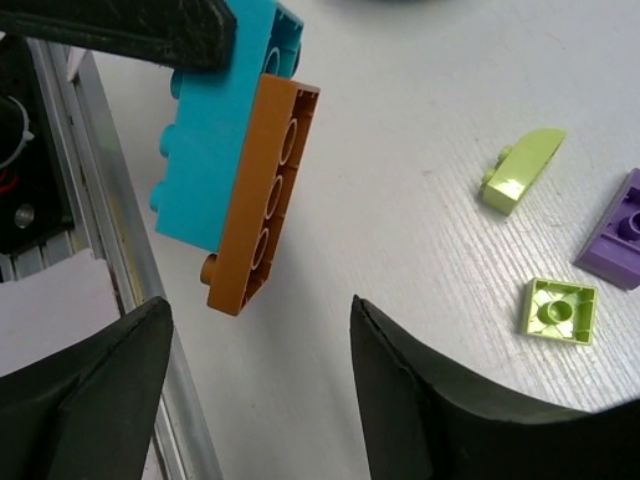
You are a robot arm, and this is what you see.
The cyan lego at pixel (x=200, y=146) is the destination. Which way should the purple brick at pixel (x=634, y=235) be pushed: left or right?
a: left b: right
a
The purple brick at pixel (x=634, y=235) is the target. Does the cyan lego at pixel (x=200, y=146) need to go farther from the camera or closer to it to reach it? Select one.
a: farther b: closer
a
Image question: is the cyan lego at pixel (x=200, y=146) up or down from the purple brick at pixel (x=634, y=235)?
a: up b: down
a
